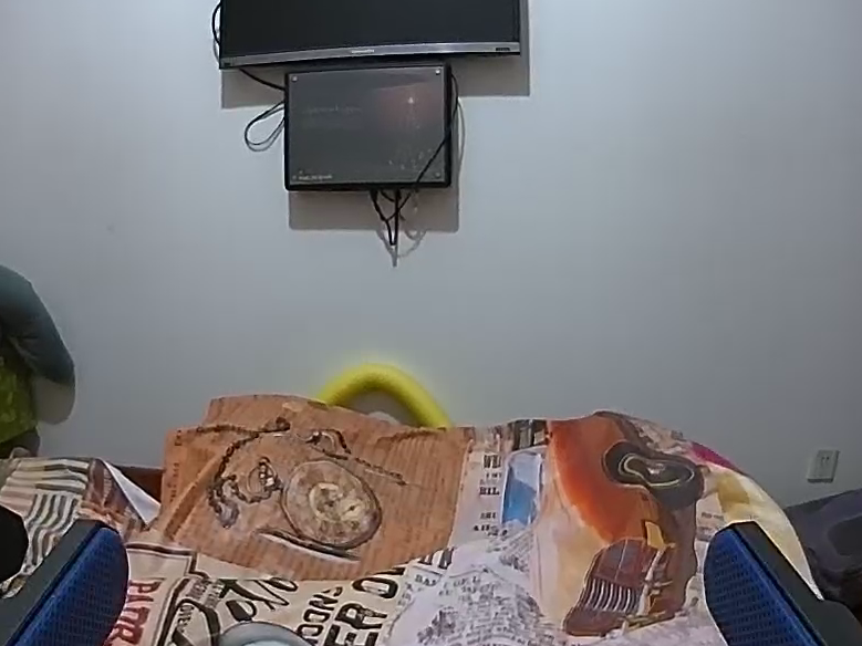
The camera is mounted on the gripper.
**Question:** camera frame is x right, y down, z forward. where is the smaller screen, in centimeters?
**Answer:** -9.3, -48.7, 151.9

